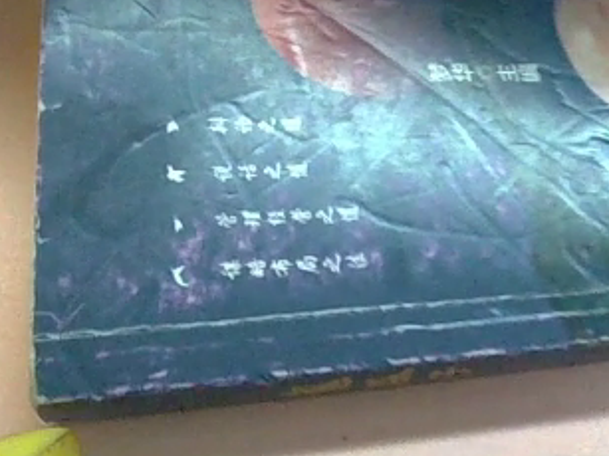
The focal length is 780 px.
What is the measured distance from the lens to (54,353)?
102 millimetres

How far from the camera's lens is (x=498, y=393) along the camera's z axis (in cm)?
12.0

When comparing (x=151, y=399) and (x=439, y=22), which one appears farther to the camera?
(x=439, y=22)

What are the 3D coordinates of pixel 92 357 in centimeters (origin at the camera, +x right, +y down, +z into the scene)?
(-2.7, 1.7, 10.2)

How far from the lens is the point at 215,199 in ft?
0.378

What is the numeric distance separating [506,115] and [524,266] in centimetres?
2.9

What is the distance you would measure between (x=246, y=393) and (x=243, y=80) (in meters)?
0.050

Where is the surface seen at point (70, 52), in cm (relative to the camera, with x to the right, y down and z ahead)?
(-3.6, -2.7, 12.2)

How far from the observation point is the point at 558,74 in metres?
0.137

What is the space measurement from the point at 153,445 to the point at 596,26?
0.109 meters

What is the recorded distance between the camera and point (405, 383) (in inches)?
4.50

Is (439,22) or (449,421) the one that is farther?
(439,22)

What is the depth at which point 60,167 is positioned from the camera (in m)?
0.114

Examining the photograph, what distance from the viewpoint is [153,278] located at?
0.355 feet

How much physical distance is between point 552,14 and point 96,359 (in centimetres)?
10.3

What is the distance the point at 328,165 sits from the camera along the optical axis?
121 millimetres

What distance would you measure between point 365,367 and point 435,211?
2.8cm

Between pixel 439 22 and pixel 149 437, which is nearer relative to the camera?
pixel 149 437

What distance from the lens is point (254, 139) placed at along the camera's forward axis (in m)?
0.121

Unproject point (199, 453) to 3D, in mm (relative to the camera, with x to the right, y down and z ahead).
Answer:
(-14, 31, 111)
